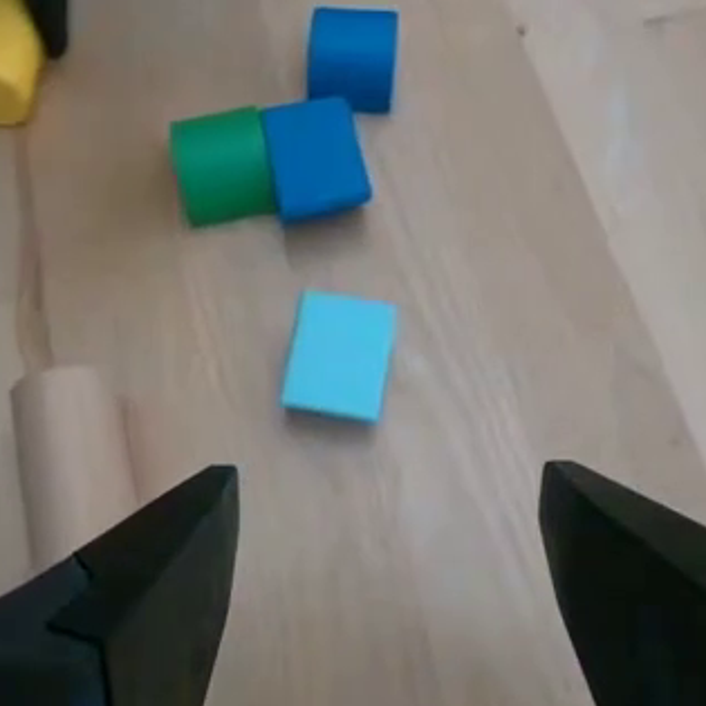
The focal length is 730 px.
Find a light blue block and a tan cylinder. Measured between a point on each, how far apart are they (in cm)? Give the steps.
Light blue block: at (341, 355), depth ≈ 21.2 cm
Tan cylinder: at (68, 456), depth ≈ 19.7 cm
Difference in the image plane ≈ 7.9 cm
Depth difference = 21.2 − 19.7 = 1.5 cm
Straight-line distance = √(difference in the image plane² + depth difference²) = √(7.9² + 1.5²) = 8.0 cm
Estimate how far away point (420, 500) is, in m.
0.215
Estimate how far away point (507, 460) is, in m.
0.218
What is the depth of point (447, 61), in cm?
26.9
